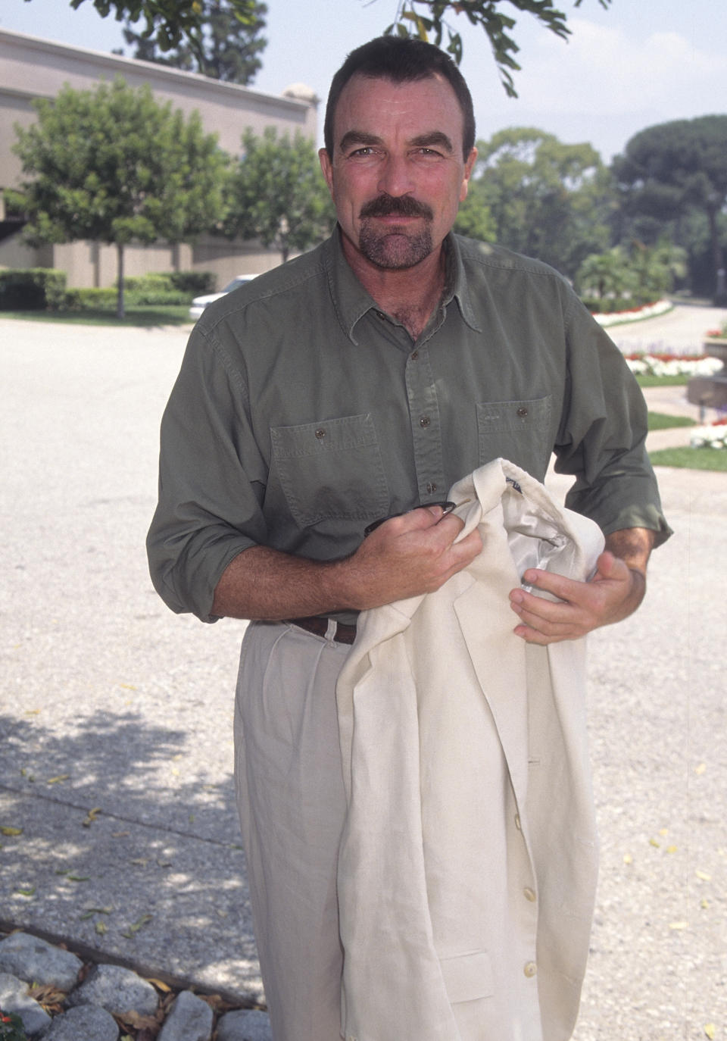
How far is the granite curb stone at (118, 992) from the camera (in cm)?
306.8
